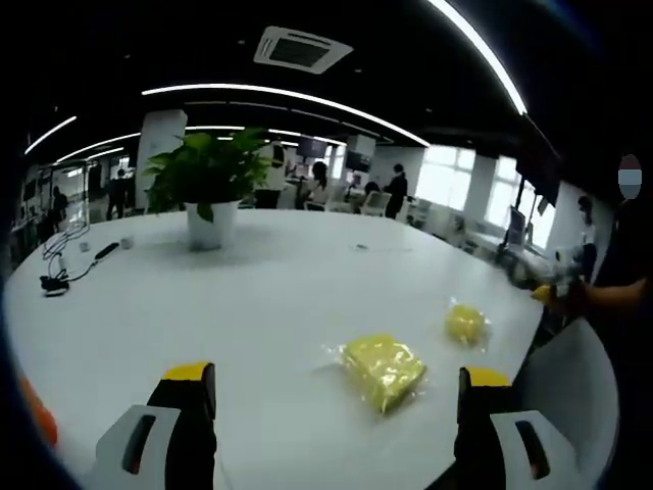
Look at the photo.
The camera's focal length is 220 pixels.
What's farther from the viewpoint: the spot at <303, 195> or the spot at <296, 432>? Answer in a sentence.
As for the spot at <303, 195> and the spot at <296, 432>, the farther away is the spot at <303, 195>.
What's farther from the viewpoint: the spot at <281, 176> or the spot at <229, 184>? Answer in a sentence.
As for the spot at <281, 176> and the spot at <229, 184>, the farther away is the spot at <281, 176>.
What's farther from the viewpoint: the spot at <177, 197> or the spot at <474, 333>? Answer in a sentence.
As for the spot at <177, 197> and the spot at <474, 333>, the farther away is the spot at <177, 197>.
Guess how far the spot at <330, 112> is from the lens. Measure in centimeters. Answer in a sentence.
The z-distance from the camera to the spot at <330, 112> is 437.5cm.
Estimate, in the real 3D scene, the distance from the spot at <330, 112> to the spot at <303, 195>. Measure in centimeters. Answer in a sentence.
The distance of the spot at <330, 112> from the spot at <303, 195> is about 306.8cm.
